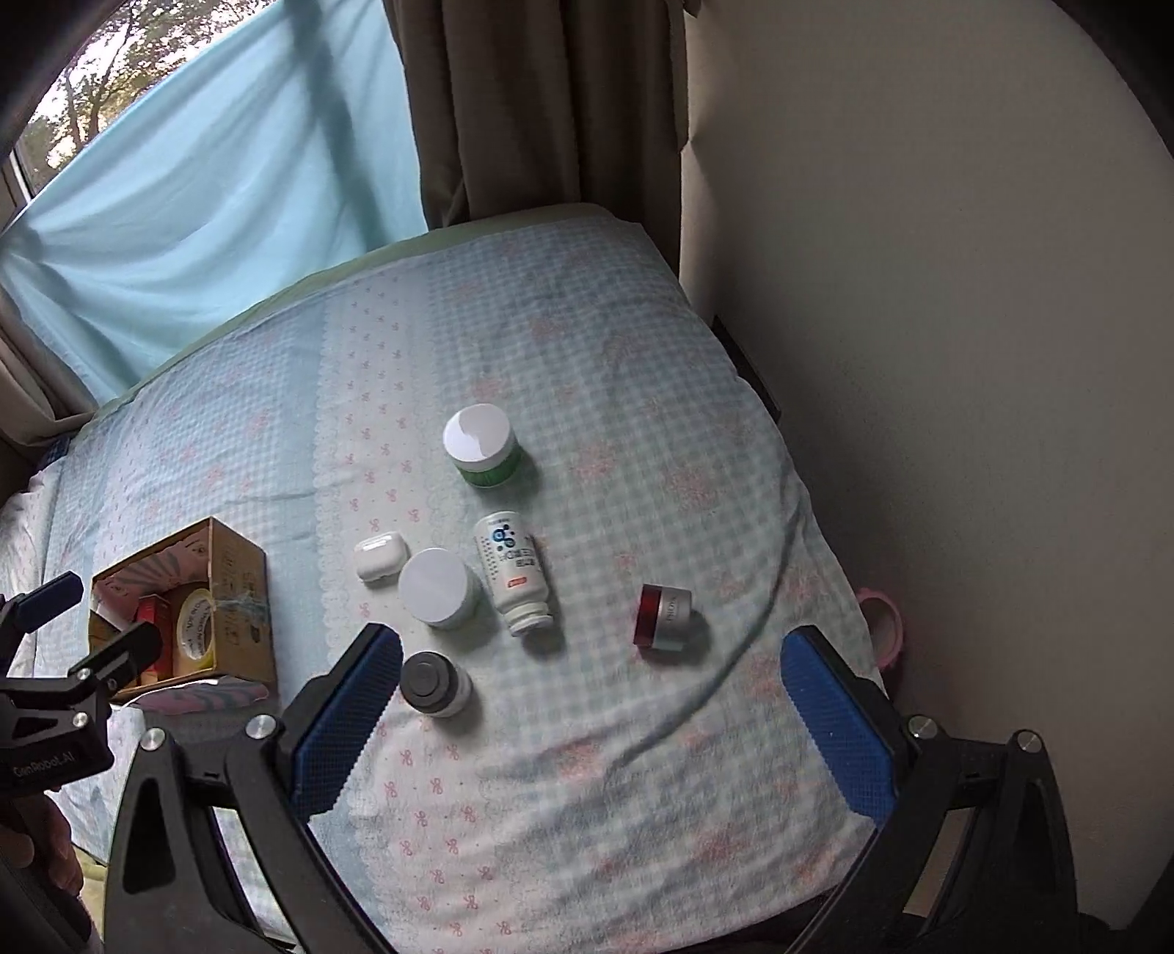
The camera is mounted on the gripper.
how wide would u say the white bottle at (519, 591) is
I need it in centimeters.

Edge to edge, the white bottle at (519, 591) spans 4.8cm.

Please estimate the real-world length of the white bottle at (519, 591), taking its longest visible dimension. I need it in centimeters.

The estimated length of the white bottle at (519, 591) is 10.7cm.

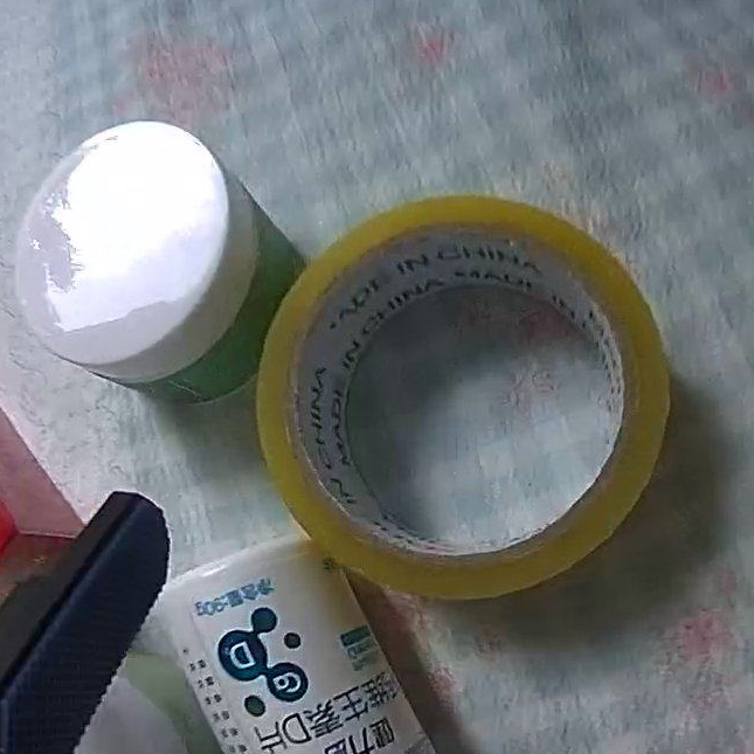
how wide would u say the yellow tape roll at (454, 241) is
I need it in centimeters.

Edge to edge, the yellow tape roll at (454, 241) spans 9.7cm.

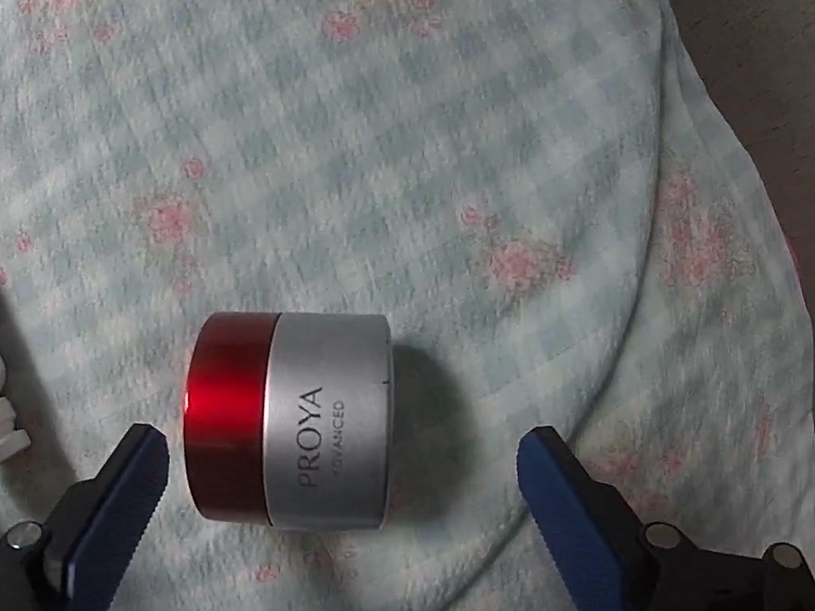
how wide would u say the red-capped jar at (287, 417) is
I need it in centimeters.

Edge to edge, the red-capped jar at (287, 417) spans 4.2cm.

